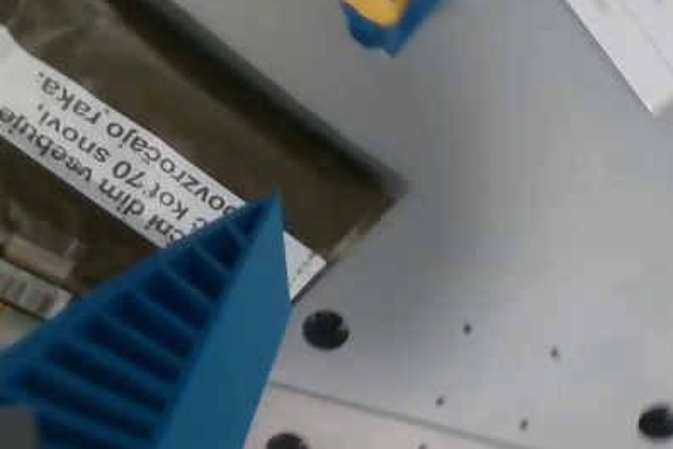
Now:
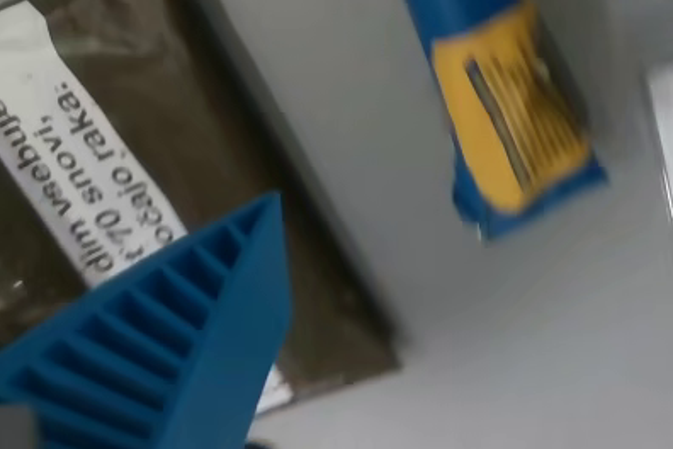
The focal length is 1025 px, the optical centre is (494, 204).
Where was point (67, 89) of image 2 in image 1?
[44, 76]
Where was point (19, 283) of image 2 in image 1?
[75, 243]
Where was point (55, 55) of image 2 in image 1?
[24, 53]
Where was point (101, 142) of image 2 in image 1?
[87, 108]
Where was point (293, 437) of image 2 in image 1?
[342, 298]
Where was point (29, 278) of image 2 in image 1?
[82, 236]
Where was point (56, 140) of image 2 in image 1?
[56, 120]
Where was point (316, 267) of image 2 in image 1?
[289, 143]
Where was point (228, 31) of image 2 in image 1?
out of view
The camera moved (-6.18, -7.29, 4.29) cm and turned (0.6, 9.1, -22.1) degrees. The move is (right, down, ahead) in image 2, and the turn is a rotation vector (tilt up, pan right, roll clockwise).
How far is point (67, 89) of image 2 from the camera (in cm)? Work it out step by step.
In image 1: (44, 76)
Lens distortion: small
Corrected for the turn = (44, 76) rotated by (-0.6, -9.1, 22.1) degrees = (-72, -129)
Disparity in y = -129 - 89 = -218 px
Pixels from centre = -129 - 204 = -333 px
Depth = (focal length * move down - pixels from centre * move ahead) / disparity = (1025 * (-7.29) - (-333) * 4.29) / (-218) = (-7472.25 - (-1428.57)) / (-218) = -6043.68 / (-218) = 27.7 cm
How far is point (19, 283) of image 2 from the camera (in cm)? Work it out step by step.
In image 1: (75, 243)
Lens distortion: small
Corrected for the turn = (75, 243) rotated by (-0.6, -9.1, 22.1) degrees = (-110, 51)
Disparity in y = 51 - 283 = -232 px
Pixels from centre = 51 - 204 = -153 px
Depth = (focal length * move down - pixels from centre * move ahead) / disparity = (1025 * (-7.29) - (-153) * 4.29) / (-232) = (-7472.25 - (-656.37)) / (-232) = -6815.88 / (-232) = 29.4 cm
